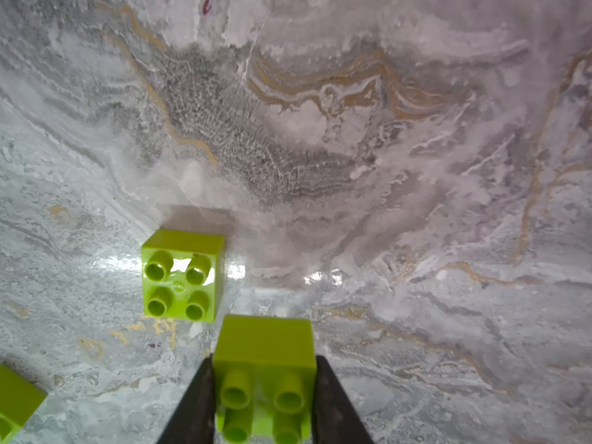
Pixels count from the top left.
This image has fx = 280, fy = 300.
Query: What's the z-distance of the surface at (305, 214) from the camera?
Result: About 128 mm from the camera.
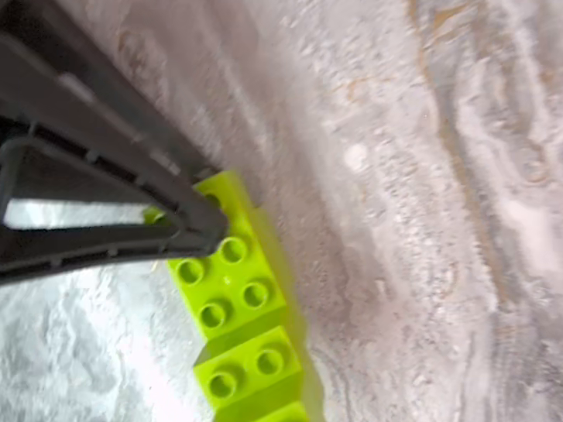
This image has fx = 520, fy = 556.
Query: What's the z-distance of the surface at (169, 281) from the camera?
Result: About 229 mm from the camera.
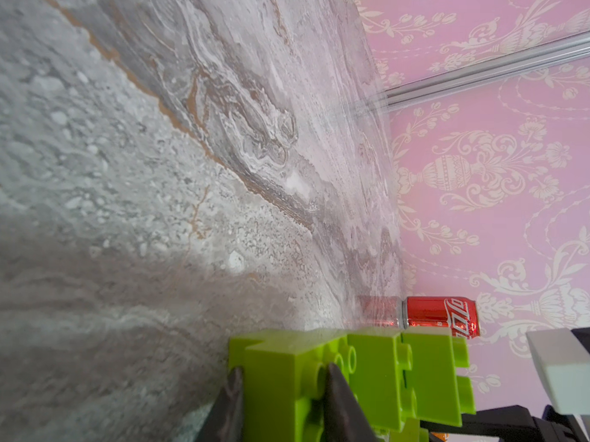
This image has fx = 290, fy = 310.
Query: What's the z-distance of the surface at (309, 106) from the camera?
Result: About 224 mm from the camera.
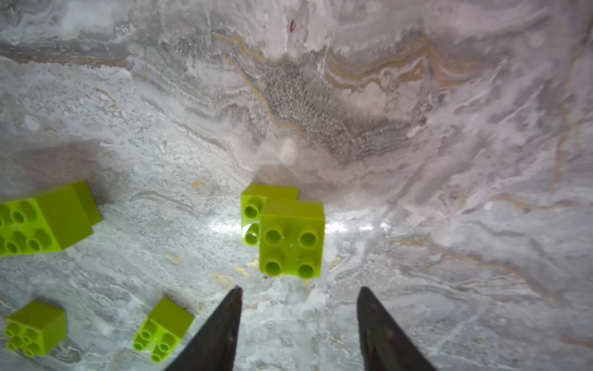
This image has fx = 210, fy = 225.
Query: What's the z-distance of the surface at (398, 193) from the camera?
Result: About 129 mm from the camera.
